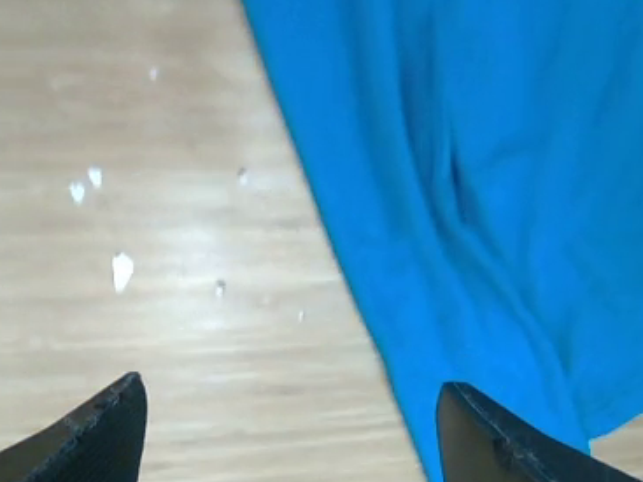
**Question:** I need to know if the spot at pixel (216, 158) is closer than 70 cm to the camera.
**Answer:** yes

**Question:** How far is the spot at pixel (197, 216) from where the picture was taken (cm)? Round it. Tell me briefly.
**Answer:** 32 cm from the camera.

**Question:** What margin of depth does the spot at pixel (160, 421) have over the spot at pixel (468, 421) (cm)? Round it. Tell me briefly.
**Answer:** Around 23 cm, I think.

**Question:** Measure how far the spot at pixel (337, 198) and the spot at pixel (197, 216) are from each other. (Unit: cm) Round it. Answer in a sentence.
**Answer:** The distance is about 7 cm.

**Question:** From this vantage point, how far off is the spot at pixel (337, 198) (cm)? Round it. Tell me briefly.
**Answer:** Looks like 32 cm.

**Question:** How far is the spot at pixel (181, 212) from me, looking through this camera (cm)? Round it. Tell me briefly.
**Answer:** Maybe 32 cm.

